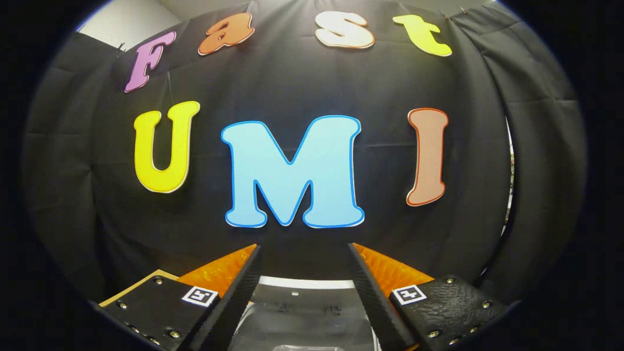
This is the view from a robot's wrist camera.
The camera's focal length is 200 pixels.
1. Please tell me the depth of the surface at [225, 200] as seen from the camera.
44.3 cm
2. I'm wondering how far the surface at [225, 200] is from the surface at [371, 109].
44.7 cm
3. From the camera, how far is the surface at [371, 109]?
41.4 cm
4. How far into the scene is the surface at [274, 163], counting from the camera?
41.6 cm
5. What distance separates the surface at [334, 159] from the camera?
41.2 cm
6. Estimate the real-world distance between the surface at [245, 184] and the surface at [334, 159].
21.6 cm
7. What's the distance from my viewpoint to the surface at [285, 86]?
41.6 cm
